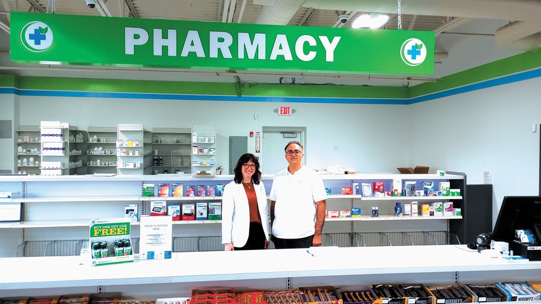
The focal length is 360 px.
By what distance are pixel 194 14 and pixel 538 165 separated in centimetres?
723

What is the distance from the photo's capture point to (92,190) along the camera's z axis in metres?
5.14

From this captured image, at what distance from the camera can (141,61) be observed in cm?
279

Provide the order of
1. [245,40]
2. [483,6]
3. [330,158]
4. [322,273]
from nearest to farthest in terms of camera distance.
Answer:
[322,273] → [245,40] → [483,6] → [330,158]

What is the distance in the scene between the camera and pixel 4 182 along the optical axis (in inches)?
195

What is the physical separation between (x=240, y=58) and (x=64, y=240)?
398cm

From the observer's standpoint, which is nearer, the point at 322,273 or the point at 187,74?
the point at 322,273

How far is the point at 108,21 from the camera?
9.08 ft

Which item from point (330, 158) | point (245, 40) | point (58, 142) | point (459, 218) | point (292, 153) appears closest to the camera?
point (245, 40)

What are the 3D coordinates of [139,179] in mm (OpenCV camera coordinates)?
(-1852, 393, 5113)

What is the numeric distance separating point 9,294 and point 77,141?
8.15 m

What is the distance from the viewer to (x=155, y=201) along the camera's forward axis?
200 inches

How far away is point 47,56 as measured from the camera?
8.95 feet

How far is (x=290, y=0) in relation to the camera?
15.1 feet

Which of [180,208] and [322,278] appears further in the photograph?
[180,208]

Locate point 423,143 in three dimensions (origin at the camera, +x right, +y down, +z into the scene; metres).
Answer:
(4.43, -0.25, 10.46)

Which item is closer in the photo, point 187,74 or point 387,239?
point 387,239

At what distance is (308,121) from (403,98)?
125 inches

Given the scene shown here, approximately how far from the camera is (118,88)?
10.2 meters

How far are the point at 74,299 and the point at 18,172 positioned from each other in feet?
29.4

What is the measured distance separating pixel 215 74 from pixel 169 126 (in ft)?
7.05

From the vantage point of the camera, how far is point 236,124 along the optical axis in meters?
10.6

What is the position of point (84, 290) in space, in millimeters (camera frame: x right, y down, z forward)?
(-1250, 931, 2424)
